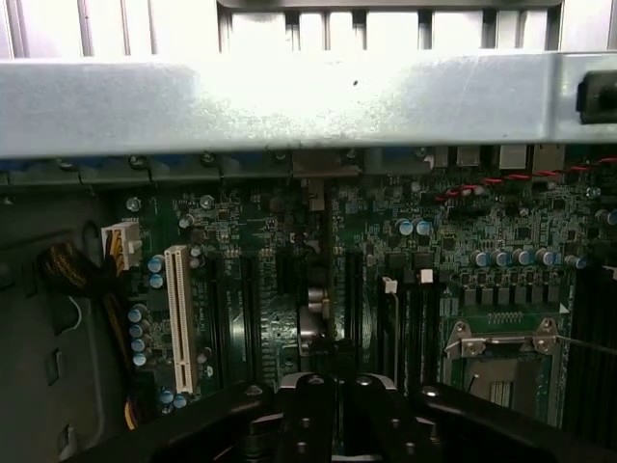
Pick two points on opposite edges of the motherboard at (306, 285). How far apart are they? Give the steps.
Real size ~ 27.5 cm
Endpoints: (126, 285), (574, 285)
Size in pixels = 574 - 126 = 448 px
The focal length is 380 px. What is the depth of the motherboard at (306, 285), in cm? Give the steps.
Distance from the camera = focal length * real size / size in pixels = 380 * 27.5 / 448 = 23.3 cm
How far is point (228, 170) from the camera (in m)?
0.109
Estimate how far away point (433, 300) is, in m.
0.230
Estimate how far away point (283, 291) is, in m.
0.224
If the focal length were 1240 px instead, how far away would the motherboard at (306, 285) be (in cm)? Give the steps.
Distance from the camera = focal length * real size / size in pixels = 1240 * 27.5 / 448 = 76.1 cm
